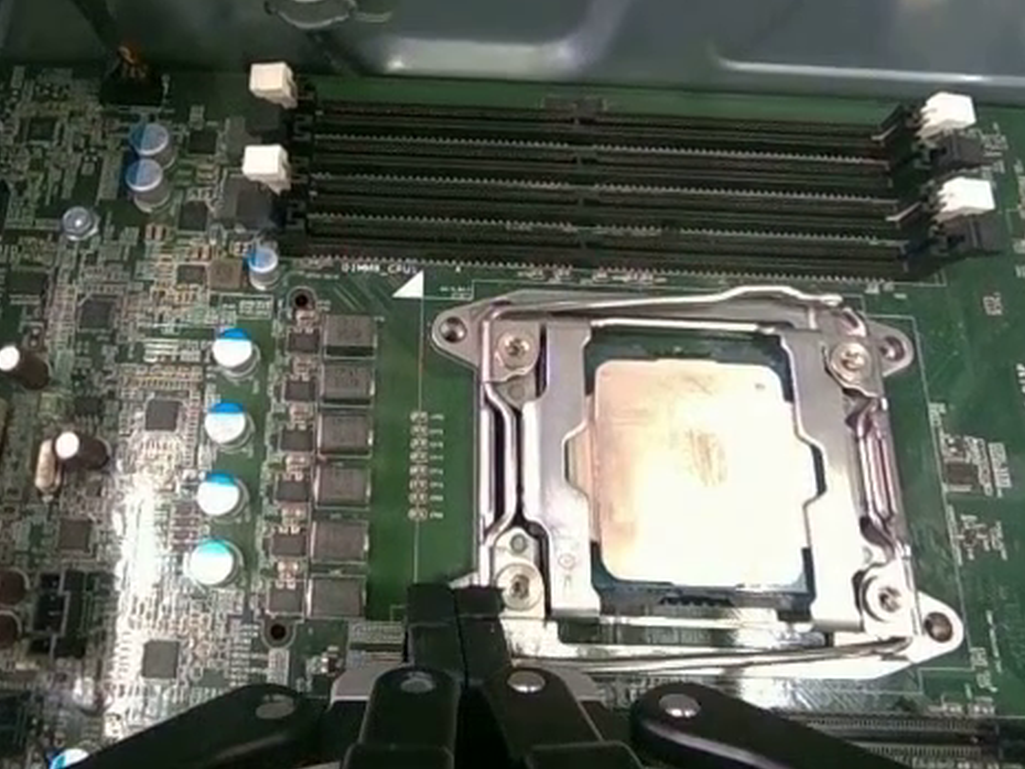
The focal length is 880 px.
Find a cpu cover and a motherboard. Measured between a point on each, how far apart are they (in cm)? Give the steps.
Cpu cover: pixel (684, 477), depth ≈ 16.8 cm
Motherboard: pixel (137, 413), depth ≈ 17.7 cm
Difference in the image plane ≈ 10.8 cm
Depth difference = 17.7 - 16.8 = 0.9 cm
Straight-line distance = sqrt(difference in the image plane^2 + depth difference^2) = sqrt(10.8^2 + 0.9^2) = 10.8 cm
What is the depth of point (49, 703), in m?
0.16
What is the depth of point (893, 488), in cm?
17.0
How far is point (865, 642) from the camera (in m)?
0.16
